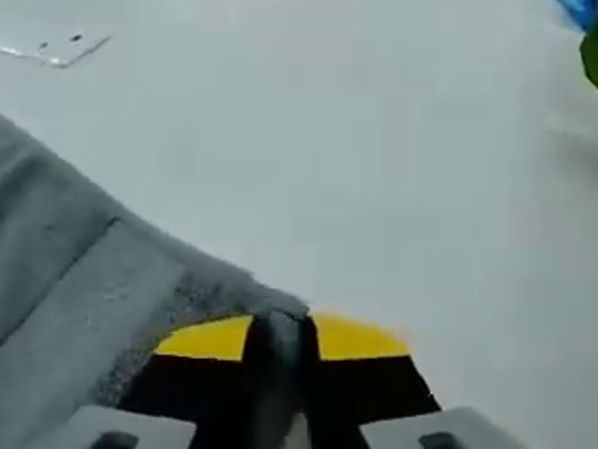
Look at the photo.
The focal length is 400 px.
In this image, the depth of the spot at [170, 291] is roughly 5.3 inches.
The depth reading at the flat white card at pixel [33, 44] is 11.3 inches.
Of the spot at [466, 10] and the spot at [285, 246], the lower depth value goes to the spot at [285, 246].
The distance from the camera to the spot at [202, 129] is 8.0 inches.
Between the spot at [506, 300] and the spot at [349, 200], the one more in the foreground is the spot at [506, 300].
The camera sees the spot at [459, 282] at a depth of 5.7 inches.
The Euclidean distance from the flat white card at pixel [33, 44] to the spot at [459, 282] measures 15.4 inches.
